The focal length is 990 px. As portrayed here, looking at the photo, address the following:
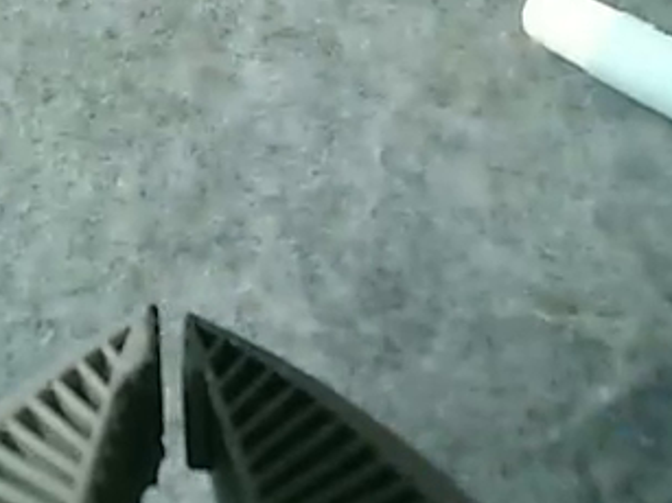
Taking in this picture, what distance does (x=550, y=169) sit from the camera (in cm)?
16.5

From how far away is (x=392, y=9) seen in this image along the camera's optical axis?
183mm

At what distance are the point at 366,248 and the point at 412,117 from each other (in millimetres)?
25

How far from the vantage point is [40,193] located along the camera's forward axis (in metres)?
0.195

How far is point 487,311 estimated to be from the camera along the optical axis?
6.34 inches

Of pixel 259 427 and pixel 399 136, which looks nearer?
pixel 259 427

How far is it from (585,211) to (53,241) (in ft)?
0.328

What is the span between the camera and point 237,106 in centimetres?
18.7

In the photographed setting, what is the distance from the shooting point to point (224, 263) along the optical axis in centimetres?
17.7

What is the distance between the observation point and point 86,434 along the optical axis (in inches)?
4.16

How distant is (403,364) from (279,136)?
4.9cm

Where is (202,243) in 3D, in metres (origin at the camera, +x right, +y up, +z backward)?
(-0.024, 0.001, -0.179)

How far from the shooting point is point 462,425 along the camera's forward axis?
0.157 metres

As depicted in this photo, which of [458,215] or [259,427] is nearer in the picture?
[259,427]

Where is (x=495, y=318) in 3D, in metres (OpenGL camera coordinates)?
(0.025, -0.011, -0.160)

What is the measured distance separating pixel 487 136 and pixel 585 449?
5.3 cm

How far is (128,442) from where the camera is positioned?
111mm

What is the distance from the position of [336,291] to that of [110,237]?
4.8 cm

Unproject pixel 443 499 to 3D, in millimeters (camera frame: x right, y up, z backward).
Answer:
(10, -23, -96)

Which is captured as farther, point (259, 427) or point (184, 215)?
point (184, 215)

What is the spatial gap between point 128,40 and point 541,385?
0.108m
